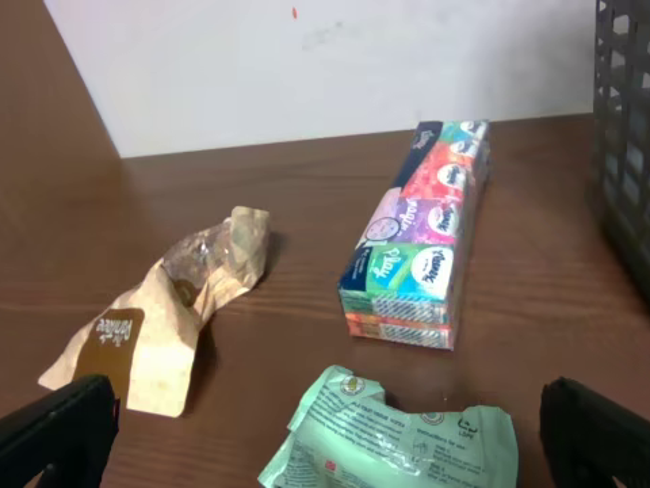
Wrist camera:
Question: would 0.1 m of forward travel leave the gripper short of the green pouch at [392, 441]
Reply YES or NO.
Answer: NO

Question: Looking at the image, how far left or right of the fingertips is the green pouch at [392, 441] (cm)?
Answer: 3.0 cm right, approximately.

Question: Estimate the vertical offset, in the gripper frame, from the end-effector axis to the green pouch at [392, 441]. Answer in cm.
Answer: It's 9.3 cm down.

